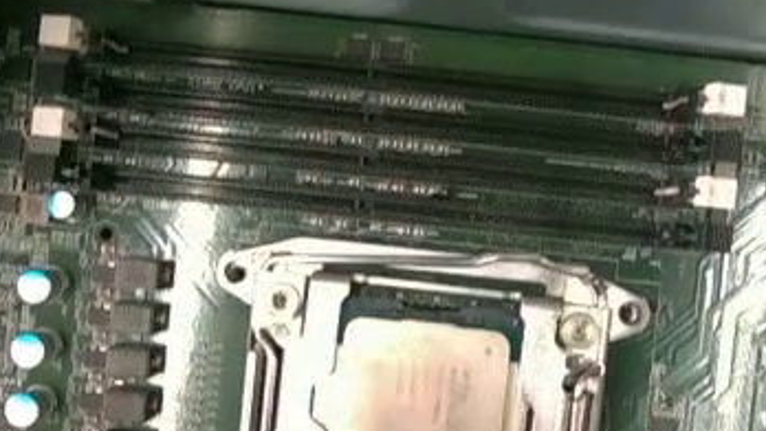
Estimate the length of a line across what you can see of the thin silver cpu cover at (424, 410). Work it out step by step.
Real size ≈ 8.3 cm
Edges: (243, 395), (598, 426)
Size in pixels = √((598 - 243)² + (426 - 395)²) = 356 px
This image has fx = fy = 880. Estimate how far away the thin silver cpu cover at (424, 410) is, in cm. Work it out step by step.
Distance = focal length × real size / size in pixels = 880 × 8.3 / 356 = 20.5 cm
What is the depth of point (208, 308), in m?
0.207
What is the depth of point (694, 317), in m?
0.208
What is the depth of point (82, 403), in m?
0.207
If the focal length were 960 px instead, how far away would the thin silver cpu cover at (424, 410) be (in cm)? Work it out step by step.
Distance = focal length × real size / size in pixels = 960 × 8.3 / 356 = 22.4 cm
